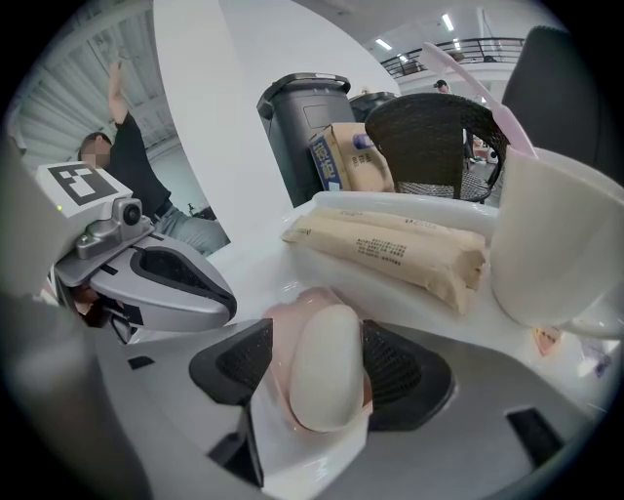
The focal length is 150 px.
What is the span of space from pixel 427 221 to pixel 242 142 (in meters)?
0.493

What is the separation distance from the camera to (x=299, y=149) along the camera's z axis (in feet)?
2.157

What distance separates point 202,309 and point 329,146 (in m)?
0.643

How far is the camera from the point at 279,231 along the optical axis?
8.91 inches

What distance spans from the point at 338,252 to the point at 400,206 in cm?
8.7

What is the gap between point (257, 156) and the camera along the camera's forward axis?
1.314 feet

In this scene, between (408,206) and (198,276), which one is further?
(408,206)

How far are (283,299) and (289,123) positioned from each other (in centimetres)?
80.8

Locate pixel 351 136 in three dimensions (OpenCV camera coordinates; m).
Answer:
(0.168, -0.483, 0.532)

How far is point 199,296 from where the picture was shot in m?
0.086

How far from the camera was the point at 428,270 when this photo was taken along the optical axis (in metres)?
0.073

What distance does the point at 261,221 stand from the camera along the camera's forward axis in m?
0.472

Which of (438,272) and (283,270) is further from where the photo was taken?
(283,270)

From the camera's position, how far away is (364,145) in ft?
1.914

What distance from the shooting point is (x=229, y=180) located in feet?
1.232

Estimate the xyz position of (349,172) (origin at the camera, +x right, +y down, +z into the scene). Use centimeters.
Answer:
(15.3, -31.5, 55.8)

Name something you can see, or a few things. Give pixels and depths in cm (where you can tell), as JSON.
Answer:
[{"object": "pale pink soap dish", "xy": [277, 332]}, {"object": "white cup", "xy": [556, 244]}, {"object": "beige wrapped package", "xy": [390, 248], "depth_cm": 9.3}]

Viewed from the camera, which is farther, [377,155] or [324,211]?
[377,155]
